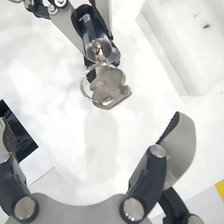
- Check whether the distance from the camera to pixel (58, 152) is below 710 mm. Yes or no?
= Yes.
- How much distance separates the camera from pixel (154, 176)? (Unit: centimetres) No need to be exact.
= 8
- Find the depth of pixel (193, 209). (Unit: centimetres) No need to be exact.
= 124
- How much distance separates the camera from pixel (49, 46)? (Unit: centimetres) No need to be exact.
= 36
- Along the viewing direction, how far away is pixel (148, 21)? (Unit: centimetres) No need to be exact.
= 36
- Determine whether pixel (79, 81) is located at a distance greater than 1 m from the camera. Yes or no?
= No.
